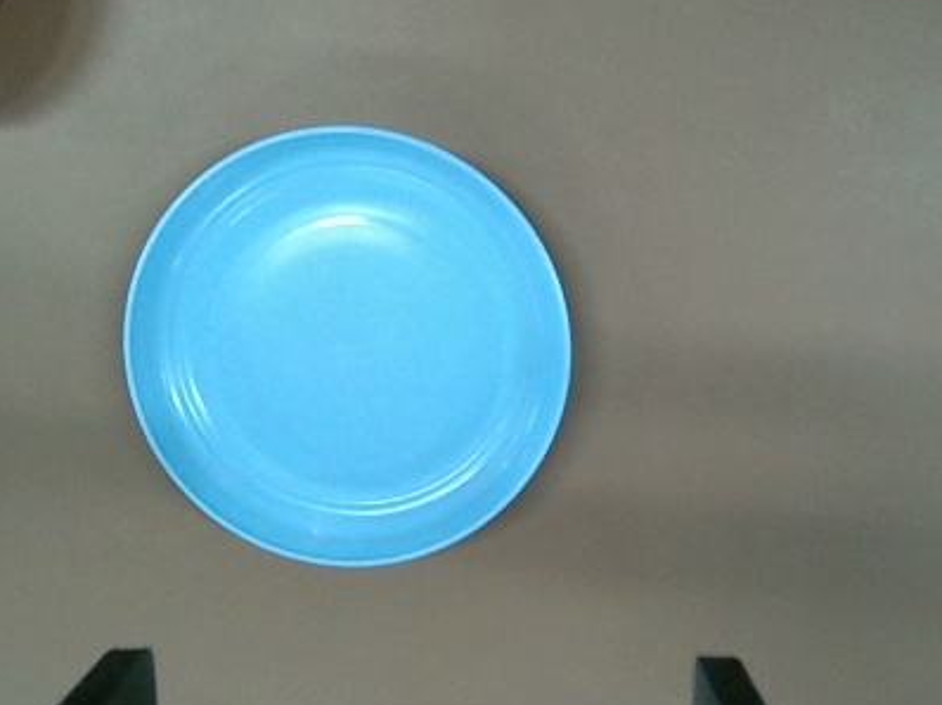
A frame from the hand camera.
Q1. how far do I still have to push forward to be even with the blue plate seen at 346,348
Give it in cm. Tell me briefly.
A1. Looks like 26.8 centimeters.

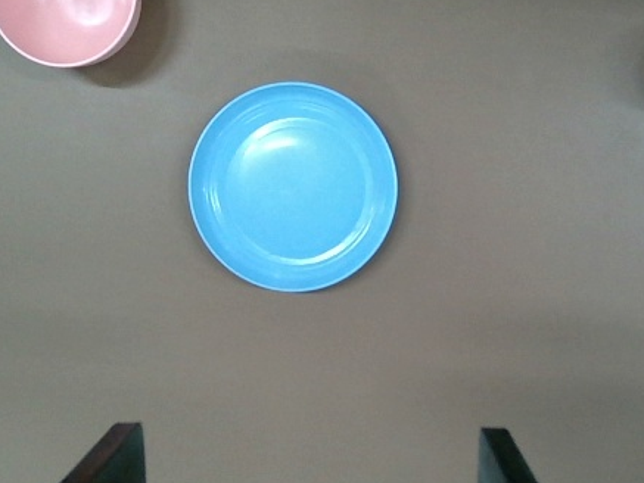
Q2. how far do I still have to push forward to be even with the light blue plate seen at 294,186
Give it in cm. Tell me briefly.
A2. Looks like 40.6 centimeters.

